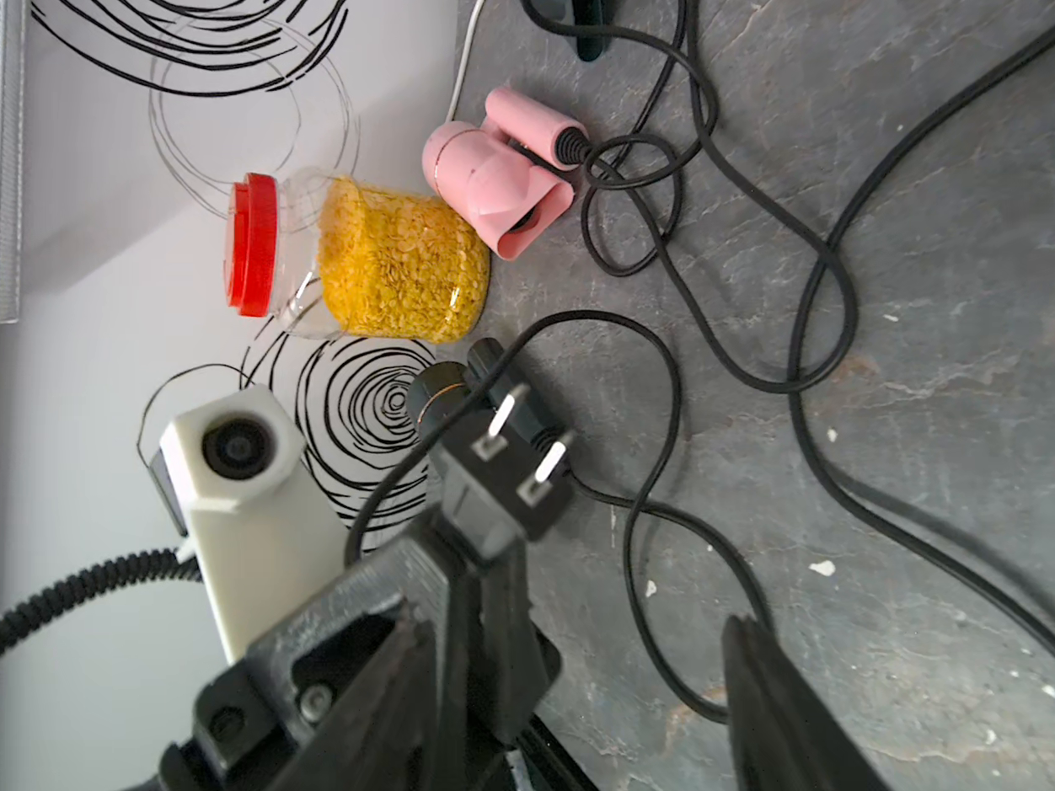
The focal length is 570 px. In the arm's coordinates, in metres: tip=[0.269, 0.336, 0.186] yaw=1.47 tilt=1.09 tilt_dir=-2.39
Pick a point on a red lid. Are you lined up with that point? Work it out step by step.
Red lid: at (252, 211)
Spot straight below the gripper: (1003, 539)
Gap right in the picture ≈ -0.392 m
Gap up in the picture ≈ 0.180 m
Picture right, in the arm's axes = (cos(yaw), sin(yaw)) = (cos(1.47), sin(1.47)) = (0.101, 0.995)
Picture up, in the arm's axes = (-sin(yaw), cos(yaw)) = (-0.995, 0.101)
Move = gap right × picture right + gap up × picture up = -0.392 × (0.101, 0.995) + 0.180 × (-0.995, 0.101) = (-0.219, -0.372) m
New position = tip + move = (0.269, 0.336) + (-0.219, -0.372) = (0.050, -0.036) m
Distance to move = √((-0.219)² + (-0.372)²) = 0.432 m
Lined up (within 0.02 m)? 0.432 ≥ 0.02, so no
